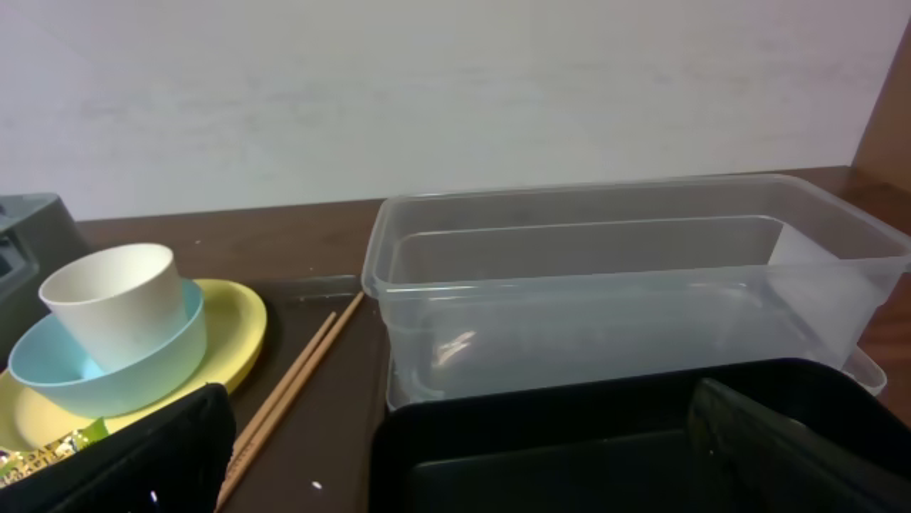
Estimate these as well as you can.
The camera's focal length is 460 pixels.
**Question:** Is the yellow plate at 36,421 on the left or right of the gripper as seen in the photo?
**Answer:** left

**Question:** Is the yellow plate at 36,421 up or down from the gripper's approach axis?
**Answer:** down

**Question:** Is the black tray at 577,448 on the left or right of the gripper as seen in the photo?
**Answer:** right

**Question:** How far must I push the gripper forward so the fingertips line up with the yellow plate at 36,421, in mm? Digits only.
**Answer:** 163

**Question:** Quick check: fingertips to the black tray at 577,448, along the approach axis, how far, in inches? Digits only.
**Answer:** 4.9

